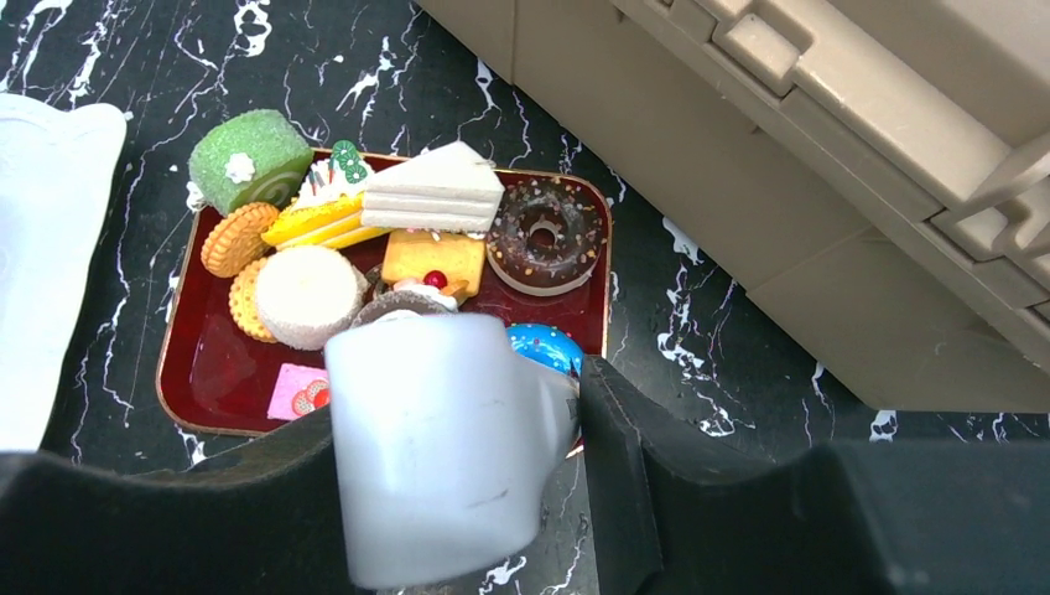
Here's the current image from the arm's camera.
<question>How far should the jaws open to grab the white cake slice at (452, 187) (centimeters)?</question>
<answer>4.2</answer>
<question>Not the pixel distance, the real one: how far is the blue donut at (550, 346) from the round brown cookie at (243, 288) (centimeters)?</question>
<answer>17.6</answer>
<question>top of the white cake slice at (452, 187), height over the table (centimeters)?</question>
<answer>6.4</answer>
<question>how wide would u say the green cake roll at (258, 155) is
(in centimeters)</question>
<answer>5.9</answer>
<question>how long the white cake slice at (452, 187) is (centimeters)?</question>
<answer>7.0</answer>
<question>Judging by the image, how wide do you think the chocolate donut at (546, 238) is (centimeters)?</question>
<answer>6.2</answer>
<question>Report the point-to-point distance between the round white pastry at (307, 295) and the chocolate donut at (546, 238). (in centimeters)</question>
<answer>13.4</answer>
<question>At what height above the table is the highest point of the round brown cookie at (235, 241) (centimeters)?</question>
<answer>5.0</answer>
